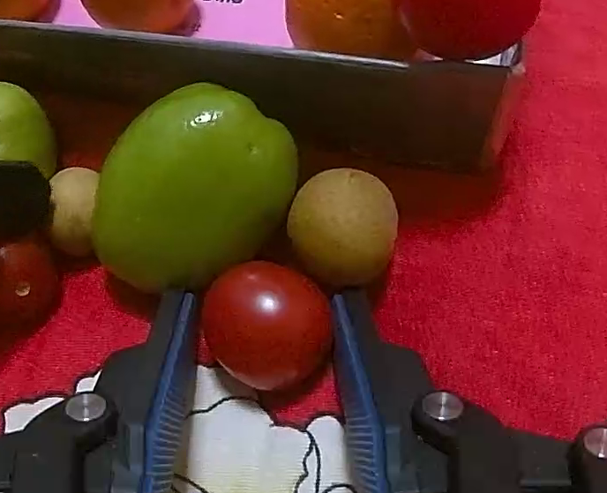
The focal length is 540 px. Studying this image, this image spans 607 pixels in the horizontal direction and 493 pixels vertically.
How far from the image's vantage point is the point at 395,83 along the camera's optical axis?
0.109 metres

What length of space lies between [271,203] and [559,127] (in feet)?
0.259

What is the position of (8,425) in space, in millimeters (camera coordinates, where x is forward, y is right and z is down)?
(115, -71, 47)

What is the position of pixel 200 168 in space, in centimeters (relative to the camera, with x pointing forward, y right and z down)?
(11.0, -2.1, -1.6)

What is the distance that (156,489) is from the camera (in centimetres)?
7.3

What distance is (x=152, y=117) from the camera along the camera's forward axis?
0.114 m

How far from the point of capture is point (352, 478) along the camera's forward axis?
106 millimetres

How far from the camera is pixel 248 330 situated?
4.19 inches

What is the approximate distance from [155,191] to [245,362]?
0.040m

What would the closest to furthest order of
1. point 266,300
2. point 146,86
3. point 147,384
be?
point 147,384 → point 266,300 → point 146,86

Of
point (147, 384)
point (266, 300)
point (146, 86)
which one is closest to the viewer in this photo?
point (147, 384)

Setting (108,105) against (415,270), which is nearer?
(415,270)

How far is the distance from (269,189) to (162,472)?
6.3cm

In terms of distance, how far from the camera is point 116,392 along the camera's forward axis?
0.279 ft

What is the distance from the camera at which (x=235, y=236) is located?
0.381 ft

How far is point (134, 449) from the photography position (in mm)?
74

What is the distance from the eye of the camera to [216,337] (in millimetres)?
110

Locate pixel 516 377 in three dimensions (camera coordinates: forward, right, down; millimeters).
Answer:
(107, 45, 29)

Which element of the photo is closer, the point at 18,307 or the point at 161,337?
the point at 161,337

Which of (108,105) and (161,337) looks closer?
(161,337)

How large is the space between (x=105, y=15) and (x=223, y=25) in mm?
38

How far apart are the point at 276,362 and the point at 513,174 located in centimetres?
7.3
